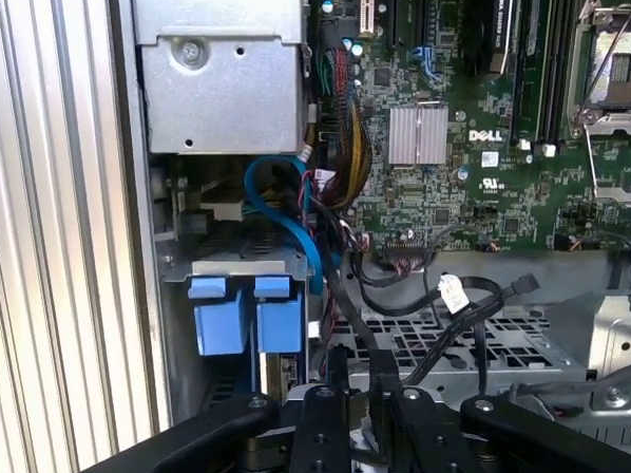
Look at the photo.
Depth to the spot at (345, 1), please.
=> approximately 29.1 centimetres
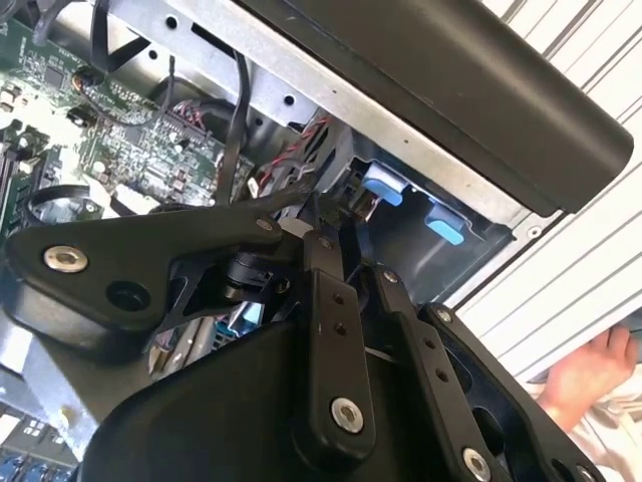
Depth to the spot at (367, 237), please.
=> approximately 14.6 centimetres
